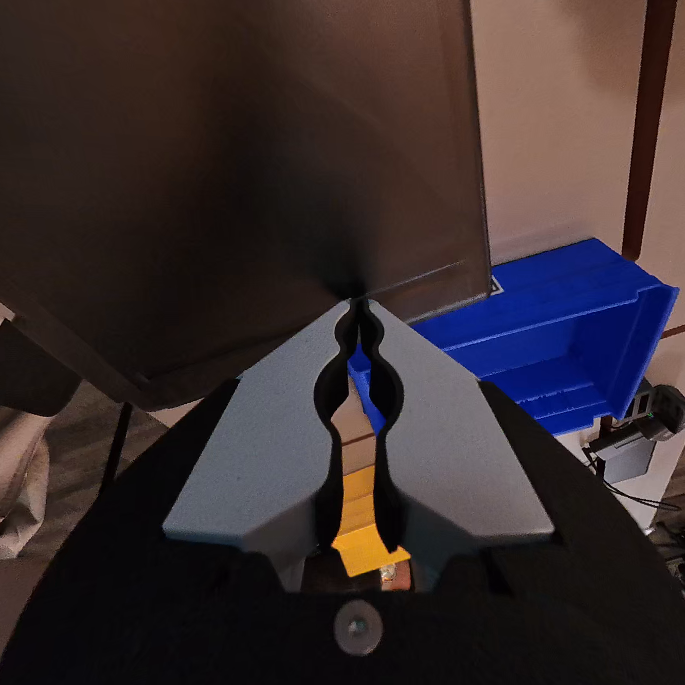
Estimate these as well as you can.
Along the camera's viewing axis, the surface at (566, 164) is 35.4 centimeters out.
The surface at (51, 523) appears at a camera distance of 214.4 centimeters.
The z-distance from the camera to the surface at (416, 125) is 11.4 centimeters.
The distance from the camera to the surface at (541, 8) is 27.2 centimeters.
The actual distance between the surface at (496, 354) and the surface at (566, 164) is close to 24.6 centimeters.
